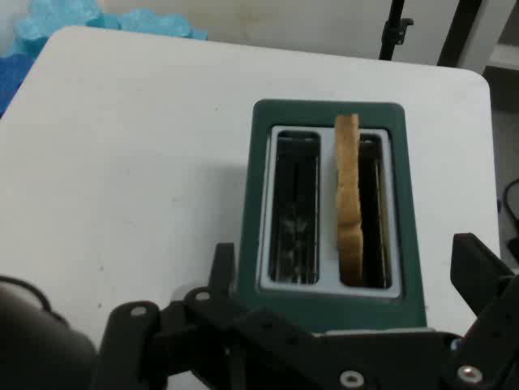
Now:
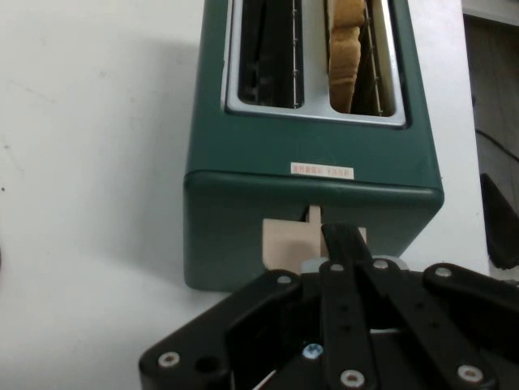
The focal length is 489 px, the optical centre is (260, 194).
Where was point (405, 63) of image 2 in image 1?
[402, 236]
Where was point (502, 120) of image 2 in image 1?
out of view
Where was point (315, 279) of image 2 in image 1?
out of view
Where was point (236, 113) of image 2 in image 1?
[266, 290]
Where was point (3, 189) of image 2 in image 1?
[100, 306]
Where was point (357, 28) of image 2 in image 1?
[358, 221]
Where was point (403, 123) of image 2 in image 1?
[399, 294]
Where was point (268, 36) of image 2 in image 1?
[302, 184]
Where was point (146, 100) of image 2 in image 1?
[208, 221]
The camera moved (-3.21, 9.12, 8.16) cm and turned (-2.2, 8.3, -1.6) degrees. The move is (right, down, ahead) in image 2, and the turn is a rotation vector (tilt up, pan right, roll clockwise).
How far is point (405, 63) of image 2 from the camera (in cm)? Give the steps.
Match in image 1: (402, 236)
Lens distortion: small
With the camera's turn undone = (402, 236) rotated by (2.2, -8.3, 1.6) degrees = (327, 219)
Shift in y = 219 - 63 = 156 px
Pixels from centre = 219 - 194 = 25 px
Depth = (focal length × move down - pixels from centre × move ahead) / shift = (489 × 9.12 - 25 × 8.16) / 156 = (4459.68 - 204) / 156 = 4255.68 / 156 = 27.3 cm
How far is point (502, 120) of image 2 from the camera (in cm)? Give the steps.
Match in image 1: out of view, so can't triangulate
Estimated depth ≈ 132.1 cm
